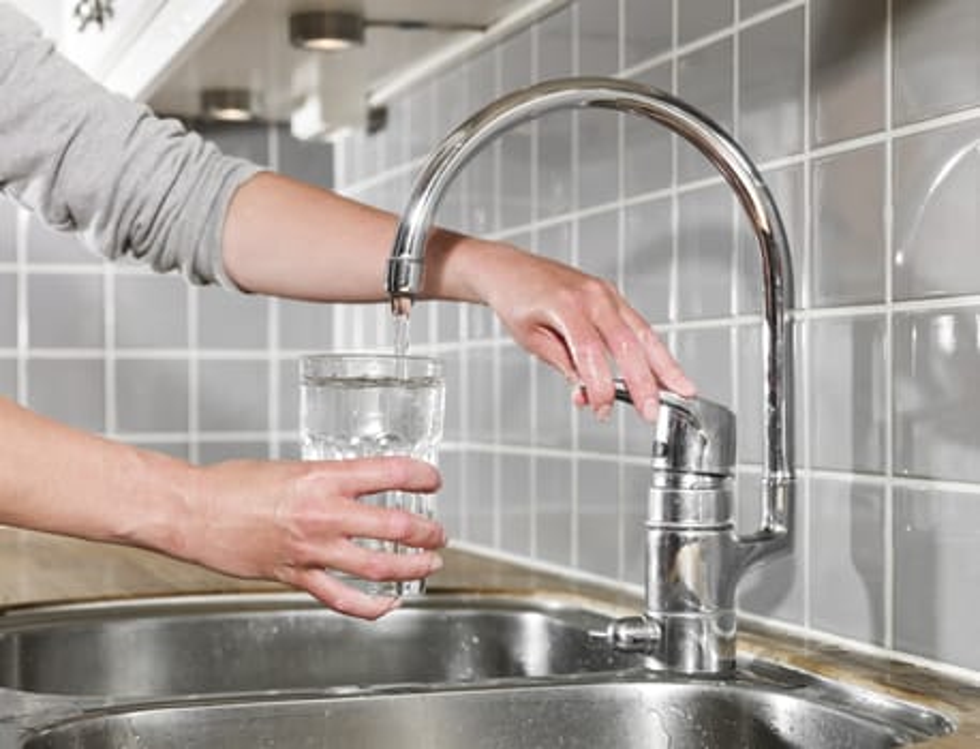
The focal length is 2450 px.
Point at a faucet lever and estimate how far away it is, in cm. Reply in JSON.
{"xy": [690, 435], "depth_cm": 134.7}
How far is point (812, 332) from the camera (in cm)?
143.7
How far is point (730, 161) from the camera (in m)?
1.341
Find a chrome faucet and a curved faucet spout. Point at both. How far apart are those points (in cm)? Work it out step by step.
Chrome faucet: at (683, 424), depth: about 134.8 cm
Curved faucet spout: at (735, 176), depth: about 134.3 cm
Difference in the image plane: about 13.9 cm
Depth difference = 134.8 - 134.3 = 0.5 cm
Distance = sqrt(difference in the image plane^2 + depth difference^2) = sqrt(13.9^2 + 0.5^2) = 13.9 cm
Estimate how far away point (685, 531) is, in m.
1.358
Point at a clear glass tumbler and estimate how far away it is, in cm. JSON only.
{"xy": [373, 424], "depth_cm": 124.0}
